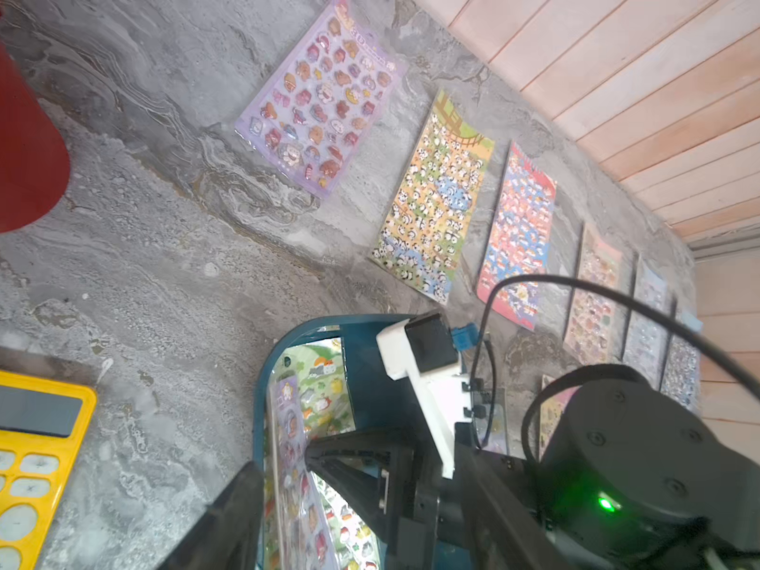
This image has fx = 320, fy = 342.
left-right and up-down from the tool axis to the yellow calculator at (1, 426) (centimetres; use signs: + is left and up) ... 19.4, -5.0
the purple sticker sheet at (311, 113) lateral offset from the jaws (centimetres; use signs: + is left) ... 4.7
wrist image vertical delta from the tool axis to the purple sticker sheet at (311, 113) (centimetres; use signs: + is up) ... 9.2
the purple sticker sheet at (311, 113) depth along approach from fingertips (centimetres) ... 27.5
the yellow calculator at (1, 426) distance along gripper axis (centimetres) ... 6.0
